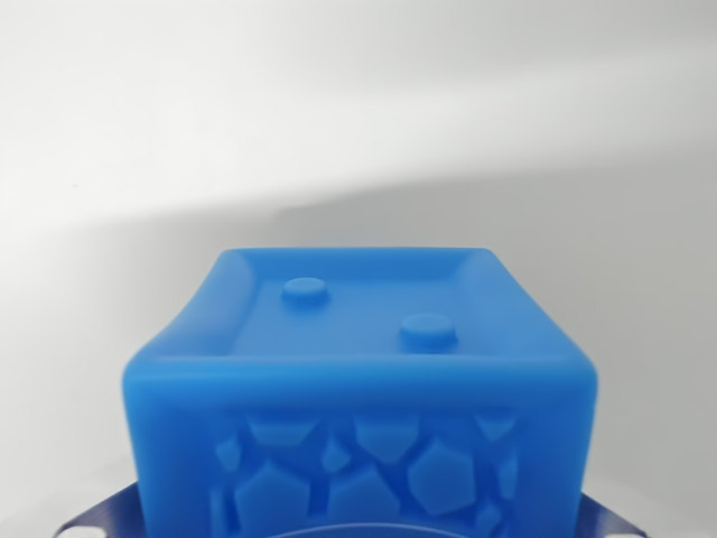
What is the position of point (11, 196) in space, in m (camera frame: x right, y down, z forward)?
(-0.083, -0.018, 0.134)

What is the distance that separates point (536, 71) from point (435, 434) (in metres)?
0.09

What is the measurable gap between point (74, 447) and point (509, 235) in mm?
128

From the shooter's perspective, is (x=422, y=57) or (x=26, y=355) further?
(x=26, y=355)

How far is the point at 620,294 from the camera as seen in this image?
14.0 cm

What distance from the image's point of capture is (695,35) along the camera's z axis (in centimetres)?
12.2

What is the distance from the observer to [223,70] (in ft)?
0.41

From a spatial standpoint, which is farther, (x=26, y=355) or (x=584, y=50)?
(x=26, y=355)

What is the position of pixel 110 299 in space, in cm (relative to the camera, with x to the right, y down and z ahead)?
(-6.4, 0.7, 14.1)

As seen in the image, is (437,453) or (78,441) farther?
(78,441)

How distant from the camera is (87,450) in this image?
15.5cm

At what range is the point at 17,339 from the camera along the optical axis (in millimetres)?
145

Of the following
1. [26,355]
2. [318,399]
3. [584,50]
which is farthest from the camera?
[26,355]

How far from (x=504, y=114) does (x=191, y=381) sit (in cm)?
9.2

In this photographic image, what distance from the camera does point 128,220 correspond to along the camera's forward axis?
13.5cm

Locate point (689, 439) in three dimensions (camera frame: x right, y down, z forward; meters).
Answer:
(0.085, 0.045, 0.151)

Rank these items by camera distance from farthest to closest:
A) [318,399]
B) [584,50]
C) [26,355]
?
1. [26,355]
2. [584,50]
3. [318,399]

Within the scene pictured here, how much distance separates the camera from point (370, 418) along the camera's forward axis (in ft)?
0.23

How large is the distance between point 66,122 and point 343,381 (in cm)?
9.9

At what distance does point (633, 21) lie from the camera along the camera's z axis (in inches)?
4.77

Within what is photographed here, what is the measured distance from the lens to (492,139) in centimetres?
12.9

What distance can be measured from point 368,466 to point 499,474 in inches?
0.69
